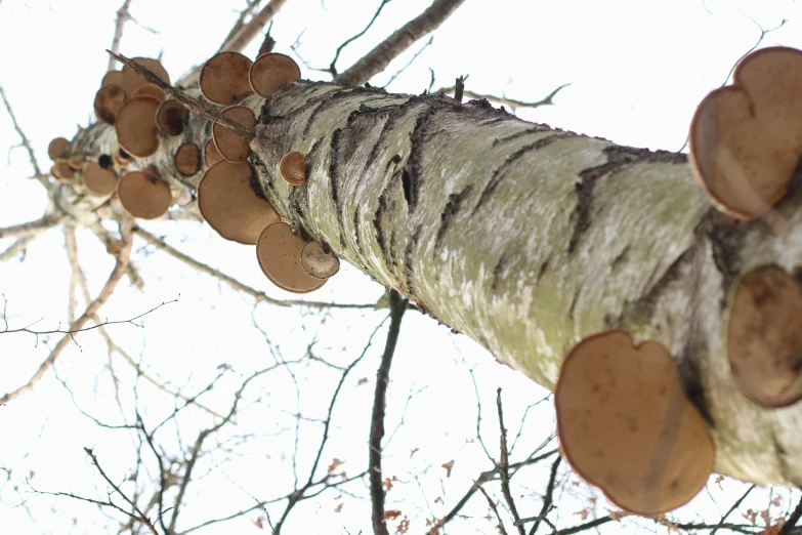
Is the bare branch @ (236, 282) farther from the camera than the brown fungus cap @ (632, 424)? Yes or no?
yes
Give the 3D distance separating the brown fungus cap @ (632, 424) and the bare branch @ (236, 282).
2064 mm
From where this photo was taken, how far away is point (725, 191)?
635 mm
What's the distance to point (675, 414) from the camera position?
643 mm
How far into the scene is point (717, 117), counting from the camera?
639 mm
What's the as-the-crow-flies distance from point (675, 414) to point (725, 191)?
167 mm
